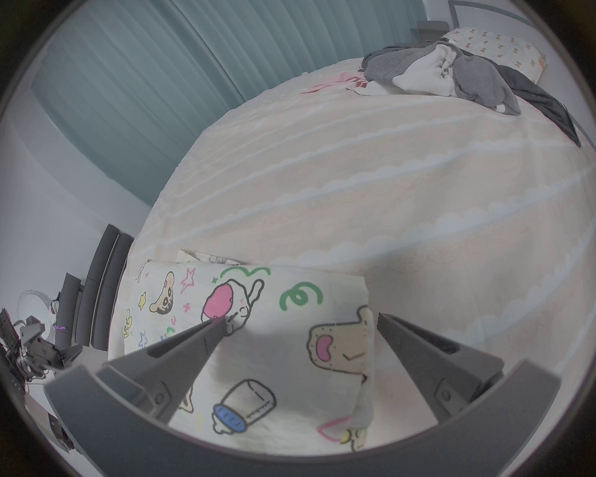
Point (x=214, y=151) vs point (x=247, y=148): how much deeper into the scene is the first? I need it in inches. Answer in JSON. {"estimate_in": 4.6}
Can you tell me which is farther away, point (x=373, y=268) or point (x=283, y=142)? Answer in JSON. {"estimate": "point (x=283, y=142)"}
what depth is point (x=411, y=138) at
I need it in inches. Answer in JSON. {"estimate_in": 5.8}
Distance of point (x=283, y=142) relative to point (x=214, y=151)? I need it in inches. Answer in JSON. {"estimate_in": 11.9}
